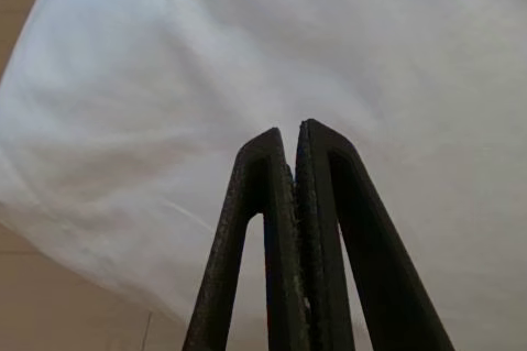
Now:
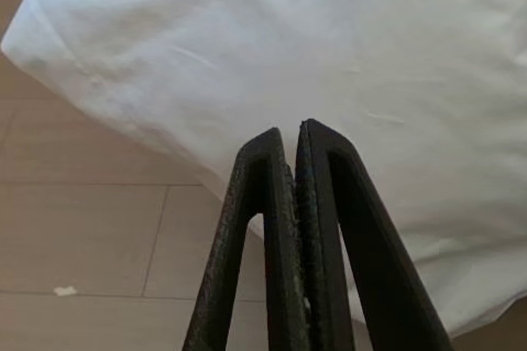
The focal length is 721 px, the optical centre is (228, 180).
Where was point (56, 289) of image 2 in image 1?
out of view
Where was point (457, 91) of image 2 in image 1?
out of view
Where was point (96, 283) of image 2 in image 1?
out of view
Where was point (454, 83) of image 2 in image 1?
out of view
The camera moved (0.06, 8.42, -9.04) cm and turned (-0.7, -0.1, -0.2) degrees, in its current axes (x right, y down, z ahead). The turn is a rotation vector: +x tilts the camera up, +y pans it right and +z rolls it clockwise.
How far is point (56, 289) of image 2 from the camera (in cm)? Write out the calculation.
Same point in image 1: out of view, so can't triangulate
Depth ≈ 94.9 cm
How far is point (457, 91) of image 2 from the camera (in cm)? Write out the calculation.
Same point in image 1: out of view, so can't triangulate
Depth ≈ 36.8 cm
